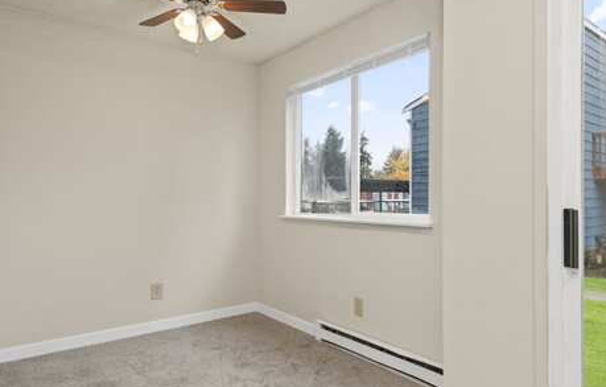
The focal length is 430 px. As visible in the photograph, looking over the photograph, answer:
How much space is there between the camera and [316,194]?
147 inches

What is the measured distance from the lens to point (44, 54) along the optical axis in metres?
3.07

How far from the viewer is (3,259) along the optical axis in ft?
9.58

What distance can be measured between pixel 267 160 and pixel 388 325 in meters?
1.95

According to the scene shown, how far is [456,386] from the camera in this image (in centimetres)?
175

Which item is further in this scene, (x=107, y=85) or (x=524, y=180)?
(x=107, y=85)

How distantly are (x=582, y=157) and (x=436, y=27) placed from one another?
1.43m

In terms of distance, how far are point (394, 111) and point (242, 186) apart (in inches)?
67.1

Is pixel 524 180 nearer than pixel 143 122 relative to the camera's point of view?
Yes

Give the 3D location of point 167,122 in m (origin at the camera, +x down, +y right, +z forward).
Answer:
(-0.60, -1.14, 3.62)

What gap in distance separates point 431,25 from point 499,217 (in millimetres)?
1493

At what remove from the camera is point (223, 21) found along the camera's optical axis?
8.11 feet

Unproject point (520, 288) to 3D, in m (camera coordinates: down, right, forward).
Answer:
(0.34, 0.78, 1.54)

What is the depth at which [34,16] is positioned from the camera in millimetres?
3029

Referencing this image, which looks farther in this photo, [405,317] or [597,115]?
[405,317]

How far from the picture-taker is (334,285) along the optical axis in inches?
131

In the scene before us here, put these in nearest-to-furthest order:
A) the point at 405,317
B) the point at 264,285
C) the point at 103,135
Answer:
the point at 405,317 < the point at 103,135 < the point at 264,285

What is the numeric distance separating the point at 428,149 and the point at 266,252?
195cm

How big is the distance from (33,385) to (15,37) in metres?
2.27

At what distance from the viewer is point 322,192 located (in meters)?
3.68

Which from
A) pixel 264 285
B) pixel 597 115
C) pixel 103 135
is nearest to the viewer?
pixel 597 115

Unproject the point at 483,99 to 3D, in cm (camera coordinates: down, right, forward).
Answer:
(-36, 69, 165)

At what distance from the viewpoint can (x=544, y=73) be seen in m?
1.48
